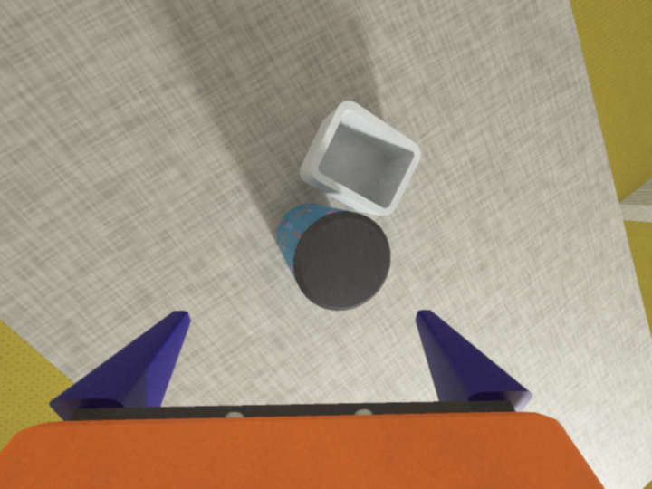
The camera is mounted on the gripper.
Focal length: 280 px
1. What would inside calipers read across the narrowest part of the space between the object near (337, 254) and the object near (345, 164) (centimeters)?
roughly 1.4 cm
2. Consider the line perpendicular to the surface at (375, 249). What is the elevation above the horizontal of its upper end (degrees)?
roughly 90 deg
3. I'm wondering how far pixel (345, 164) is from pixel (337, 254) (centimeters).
roughly 14.0 cm
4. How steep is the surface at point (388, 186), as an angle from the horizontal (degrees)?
roughly 90 deg
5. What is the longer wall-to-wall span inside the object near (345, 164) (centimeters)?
roughly 7.3 cm
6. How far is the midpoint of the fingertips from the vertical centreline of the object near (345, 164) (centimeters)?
roughly 11.1 cm
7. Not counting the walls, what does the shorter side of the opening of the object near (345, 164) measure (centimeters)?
roughly 5.7 cm
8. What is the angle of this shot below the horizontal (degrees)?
roughly 72 deg
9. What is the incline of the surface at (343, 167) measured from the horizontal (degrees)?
roughly 0 deg
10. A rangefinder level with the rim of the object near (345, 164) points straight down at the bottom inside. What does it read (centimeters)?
roughly 4.7 cm
